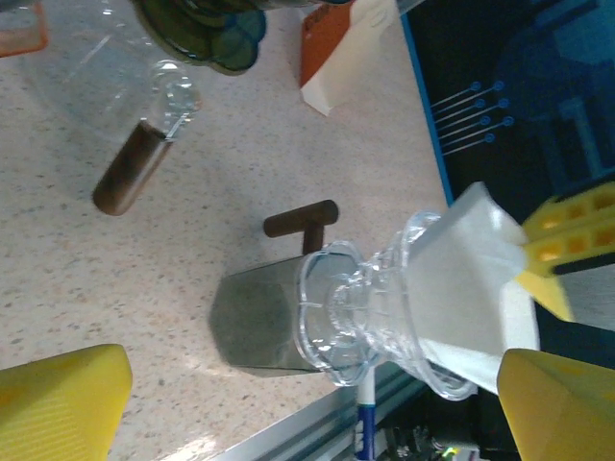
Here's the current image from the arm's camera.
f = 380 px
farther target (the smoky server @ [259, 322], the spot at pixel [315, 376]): The spot at pixel [315, 376]
